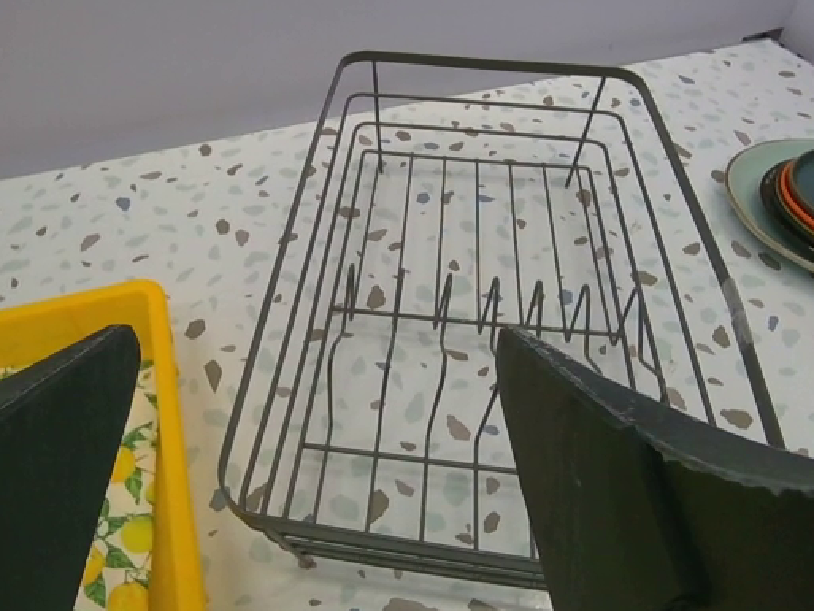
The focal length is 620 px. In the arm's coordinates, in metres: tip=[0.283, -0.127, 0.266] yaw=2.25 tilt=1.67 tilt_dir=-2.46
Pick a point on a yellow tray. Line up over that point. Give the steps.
Yellow tray: pixel (19, 334)
Where the gripper would land: below the picture
Gap right in the picture ≈ -0.214 m
Gap up in the picture ≈ 0.168 m
Picture right, in the arm's axes = (cos(yaw), sin(yaw)) = (cos(2.25), sin(2.25)) = (-0.628, 0.778)
Picture up, in the arm's axes = (-sin(yaw), cos(yaw)) = (-0.778, -0.628)
Move = gap right × picture right + gap up × picture up = -0.214 × (-0.628, 0.778) + 0.168 × (-0.778, -0.628) = (0.004, -0.272) m
Target = tip + move = (0.283, -0.127) + (0.004, -0.272) = (0.287, -0.399) m
Length of the move = √(0.004² + (-0.272)²) = 0.272 m
Lined up to begin with (within 0.02 m)? 0.272 ≥ 0.02, so no
